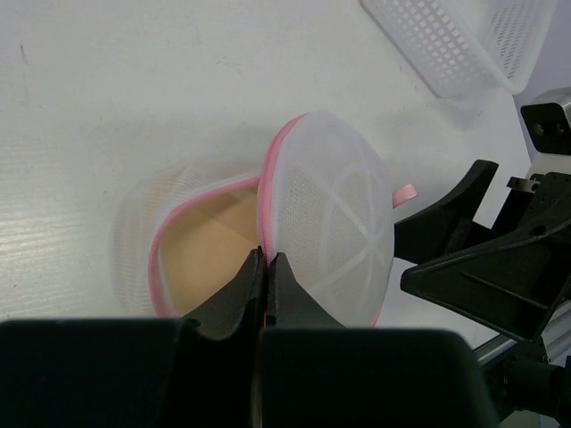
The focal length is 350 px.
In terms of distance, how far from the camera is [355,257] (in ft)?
0.600

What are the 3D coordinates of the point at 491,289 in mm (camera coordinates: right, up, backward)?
(123, -43, -205)

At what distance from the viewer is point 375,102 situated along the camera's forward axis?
45.4cm

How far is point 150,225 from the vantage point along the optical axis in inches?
11.64

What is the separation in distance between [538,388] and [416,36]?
0.471 m

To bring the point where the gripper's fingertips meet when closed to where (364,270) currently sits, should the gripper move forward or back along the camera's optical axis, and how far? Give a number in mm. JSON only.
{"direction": "forward", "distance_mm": 40}

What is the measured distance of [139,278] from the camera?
0.284 meters

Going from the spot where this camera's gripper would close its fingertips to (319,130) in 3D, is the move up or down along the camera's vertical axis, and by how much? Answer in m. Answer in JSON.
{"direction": "up", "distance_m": 0.061}

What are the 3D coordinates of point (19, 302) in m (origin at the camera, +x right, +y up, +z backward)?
(-0.188, -0.061, -0.244)

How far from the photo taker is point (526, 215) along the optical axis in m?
0.233

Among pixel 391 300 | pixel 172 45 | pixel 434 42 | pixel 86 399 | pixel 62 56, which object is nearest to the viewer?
pixel 86 399

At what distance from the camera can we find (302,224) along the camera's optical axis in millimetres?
156

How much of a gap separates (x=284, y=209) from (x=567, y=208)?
0.163m

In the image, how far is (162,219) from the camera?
0.287 metres

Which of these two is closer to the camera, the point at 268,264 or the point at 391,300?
the point at 268,264

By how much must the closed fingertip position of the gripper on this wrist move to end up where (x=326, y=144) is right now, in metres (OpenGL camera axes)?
(0.028, 0.054, -0.029)

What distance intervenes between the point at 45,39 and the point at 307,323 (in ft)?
1.086

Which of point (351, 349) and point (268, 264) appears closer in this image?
point (351, 349)

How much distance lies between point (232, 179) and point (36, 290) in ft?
0.558

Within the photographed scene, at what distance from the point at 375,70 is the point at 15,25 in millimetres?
387

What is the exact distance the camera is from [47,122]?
271mm

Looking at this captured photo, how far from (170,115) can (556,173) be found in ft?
1.003

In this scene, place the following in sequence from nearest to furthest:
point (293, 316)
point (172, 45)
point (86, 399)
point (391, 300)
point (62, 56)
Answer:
point (86, 399)
point (293, 316)
point (62, 56)
point (172, 45)
point (391, 300)

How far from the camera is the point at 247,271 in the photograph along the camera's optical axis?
0.116 metres

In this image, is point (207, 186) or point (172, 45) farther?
point (172, 45)

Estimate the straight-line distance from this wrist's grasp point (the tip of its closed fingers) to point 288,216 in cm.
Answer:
1.9

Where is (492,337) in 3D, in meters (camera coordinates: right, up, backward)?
(0.296, -0.172, -0.490)
